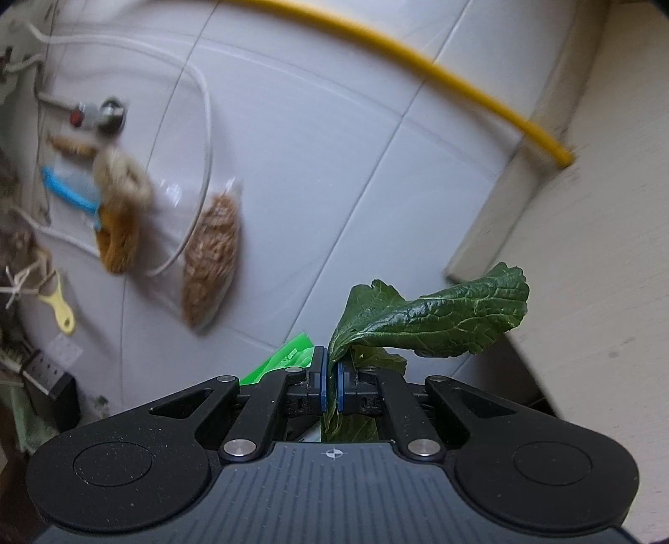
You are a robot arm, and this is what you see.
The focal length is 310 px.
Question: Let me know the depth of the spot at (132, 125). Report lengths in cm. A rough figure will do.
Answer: 28 centimeters

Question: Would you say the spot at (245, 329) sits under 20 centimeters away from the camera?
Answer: No

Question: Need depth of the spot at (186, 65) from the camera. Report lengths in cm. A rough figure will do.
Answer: 25 centimeters

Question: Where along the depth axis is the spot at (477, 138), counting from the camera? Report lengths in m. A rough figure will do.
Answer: 0.28 meters

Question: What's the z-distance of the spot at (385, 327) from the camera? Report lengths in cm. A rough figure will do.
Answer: 11 centimeters

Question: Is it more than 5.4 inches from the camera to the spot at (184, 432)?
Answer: No

